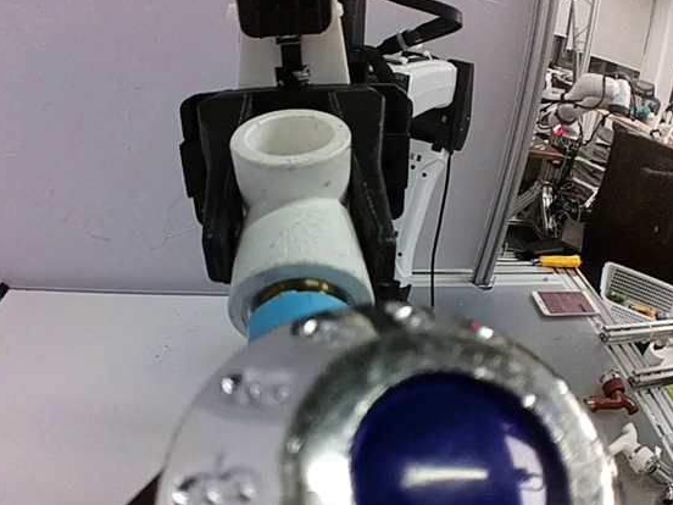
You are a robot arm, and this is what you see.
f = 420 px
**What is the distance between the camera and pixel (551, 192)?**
2.479 meters

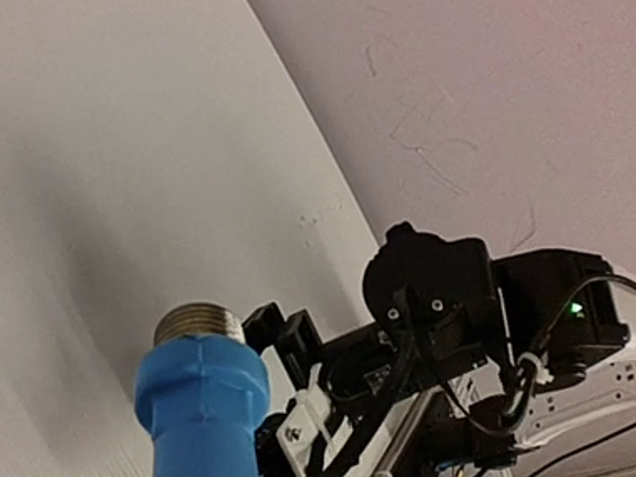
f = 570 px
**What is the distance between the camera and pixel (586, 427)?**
0.814 meters

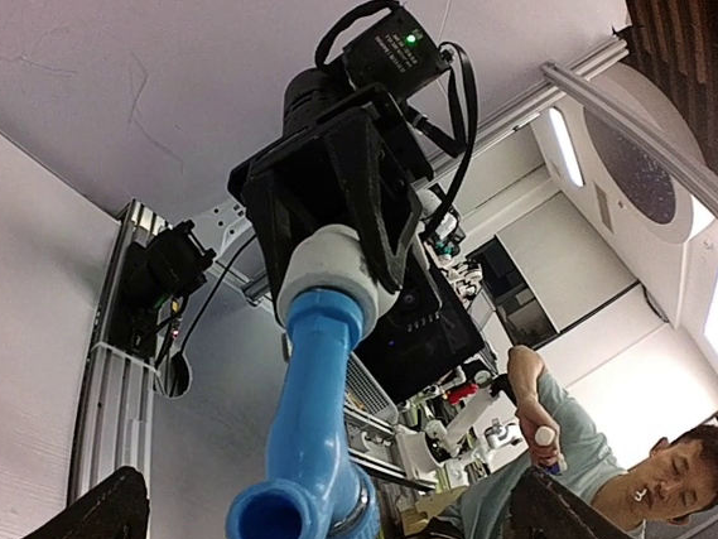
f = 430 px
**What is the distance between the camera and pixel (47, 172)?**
0.538 meters

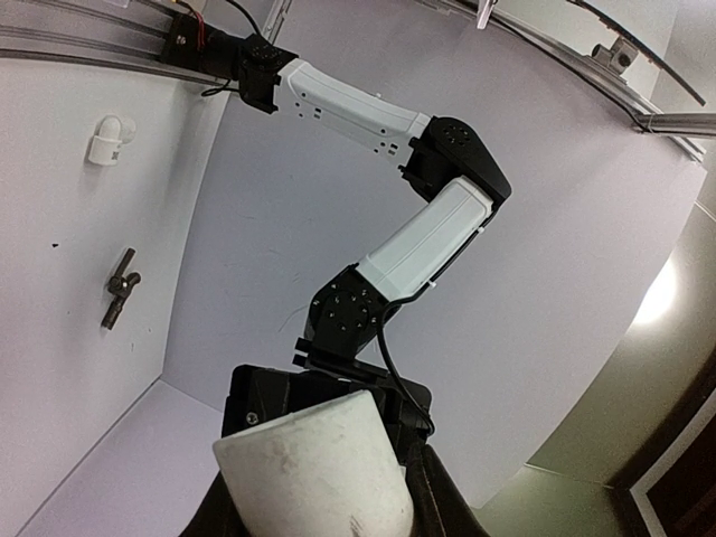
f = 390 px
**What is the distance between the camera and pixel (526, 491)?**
1.161 meters

